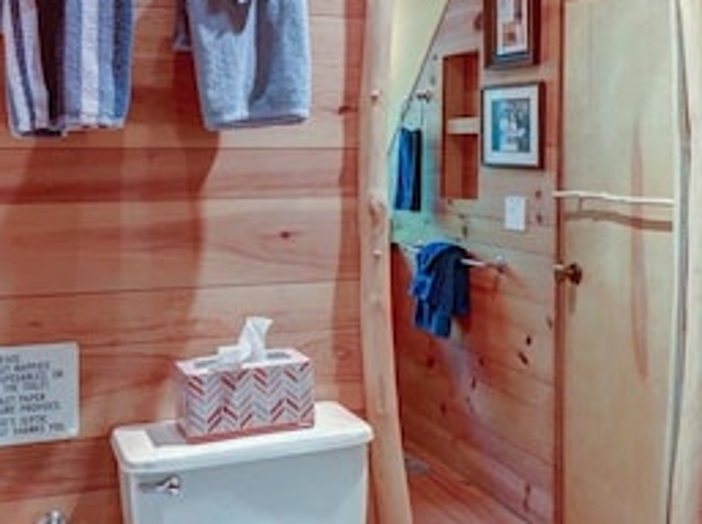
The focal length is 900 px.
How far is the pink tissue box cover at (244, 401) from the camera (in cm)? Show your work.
Endpoints: (176, 402), (314, 386)
Real size ≈ 23.8 cm
Size in the image = sqrt((314 - 176)^2 + (402 - 386)^2) = 139 px
Depth = focal length * real size / size in the image = 900 * 23.8 / 139 = 154.1 cm
